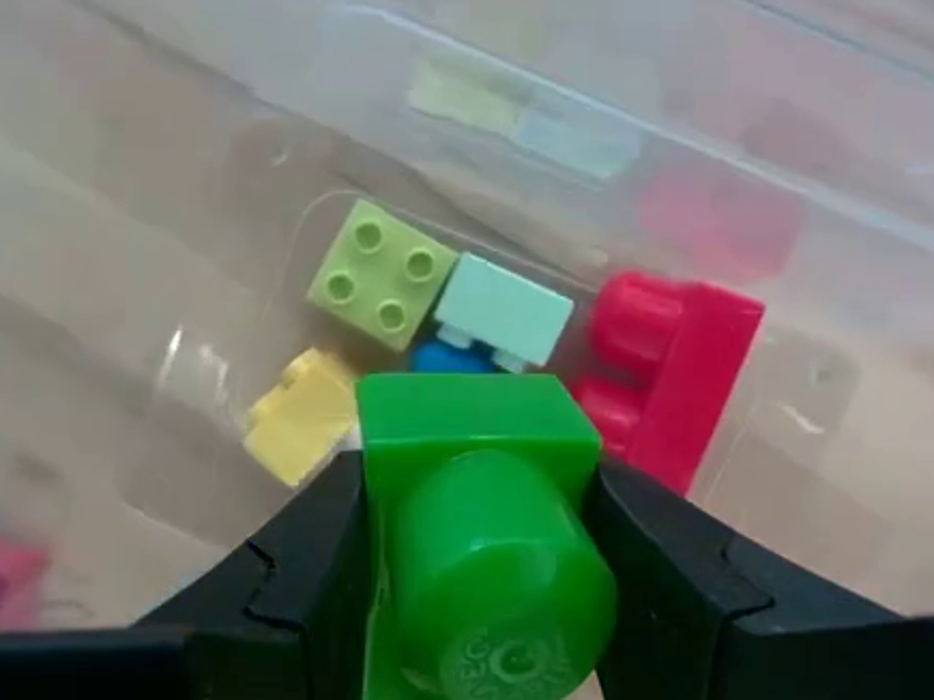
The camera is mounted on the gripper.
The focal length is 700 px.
Which side of the pale mint block at (x=497, y=310), left or right in the image, would need padding to protect it from a sideways knock against the yellow block at (x=301, y=417)?
=> left
Suppose the camera faces due south. Is the yellow block at (x=301, y=417) on the west or east side of the pale mint block at (x=497, y=310)?
=> east
